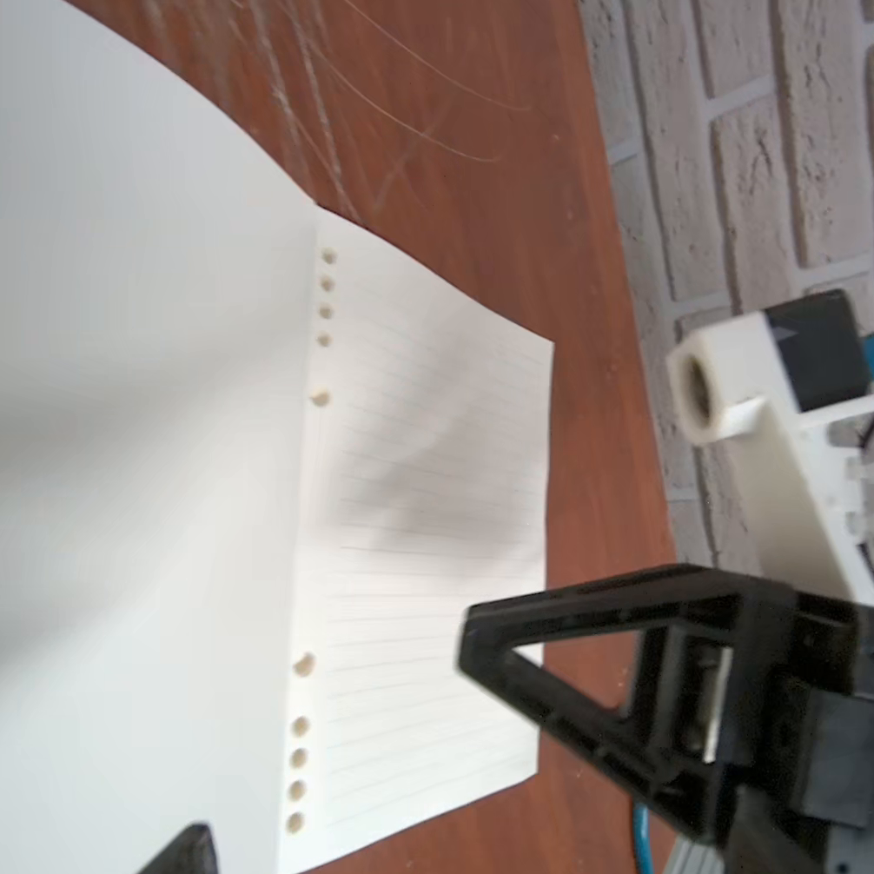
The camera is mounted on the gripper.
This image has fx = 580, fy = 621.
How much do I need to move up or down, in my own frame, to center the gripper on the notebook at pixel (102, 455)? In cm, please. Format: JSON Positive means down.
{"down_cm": -2.9}

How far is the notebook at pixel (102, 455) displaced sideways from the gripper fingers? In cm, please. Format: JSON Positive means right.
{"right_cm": -9.8}

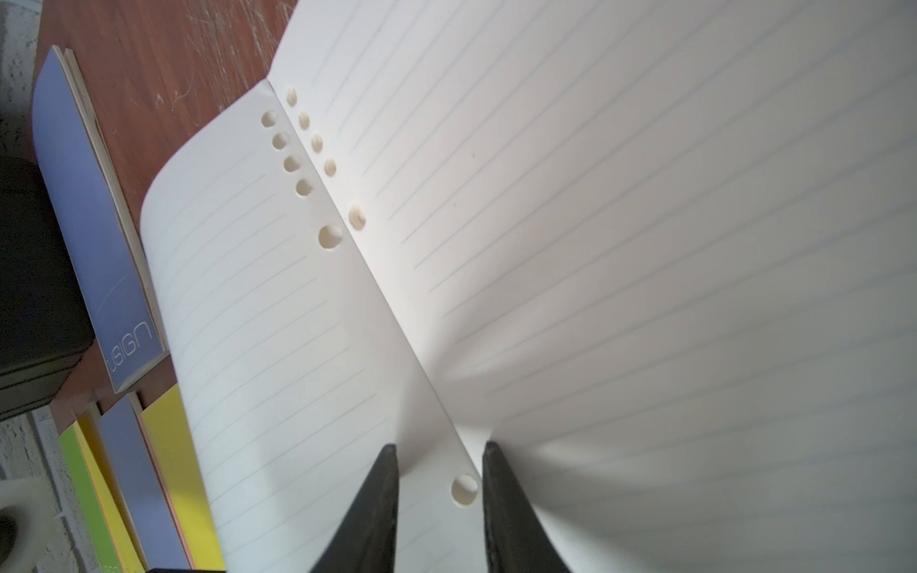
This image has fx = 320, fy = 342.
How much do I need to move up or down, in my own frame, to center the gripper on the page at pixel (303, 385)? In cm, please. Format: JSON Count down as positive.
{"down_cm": -1.0}

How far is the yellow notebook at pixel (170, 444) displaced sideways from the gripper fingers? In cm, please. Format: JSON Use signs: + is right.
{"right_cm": -20.3}

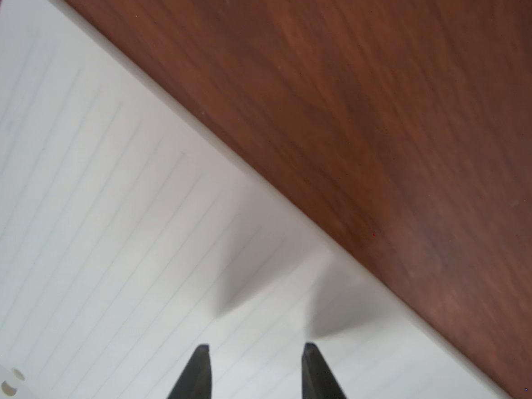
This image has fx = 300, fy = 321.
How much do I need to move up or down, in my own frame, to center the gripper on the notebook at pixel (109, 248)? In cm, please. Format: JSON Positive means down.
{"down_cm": -2.0}

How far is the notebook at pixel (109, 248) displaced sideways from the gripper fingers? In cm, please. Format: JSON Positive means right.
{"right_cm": -5.8}

